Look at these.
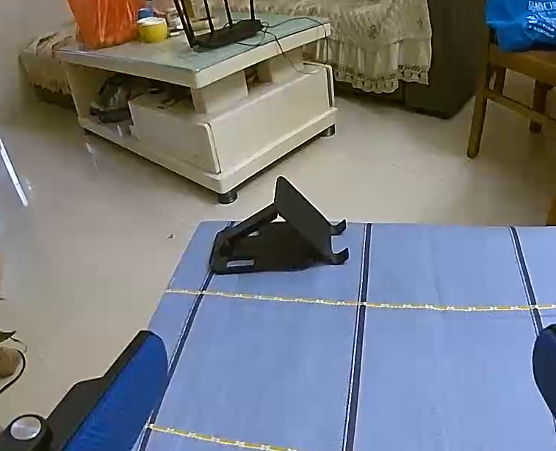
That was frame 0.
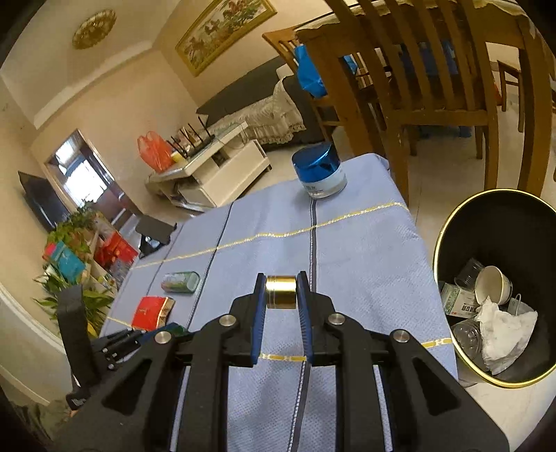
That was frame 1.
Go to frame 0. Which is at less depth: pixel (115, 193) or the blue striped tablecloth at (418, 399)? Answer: The blue striped tablecloth at (418, 399) is closer.
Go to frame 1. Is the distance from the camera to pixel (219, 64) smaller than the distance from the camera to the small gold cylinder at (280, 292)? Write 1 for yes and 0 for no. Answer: 0
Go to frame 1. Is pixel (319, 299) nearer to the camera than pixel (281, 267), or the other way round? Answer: I'd say pixel (319, 299).
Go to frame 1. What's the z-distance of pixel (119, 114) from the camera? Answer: Estimated at 2.29 m.
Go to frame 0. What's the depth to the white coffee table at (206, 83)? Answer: Around 1.21 m.
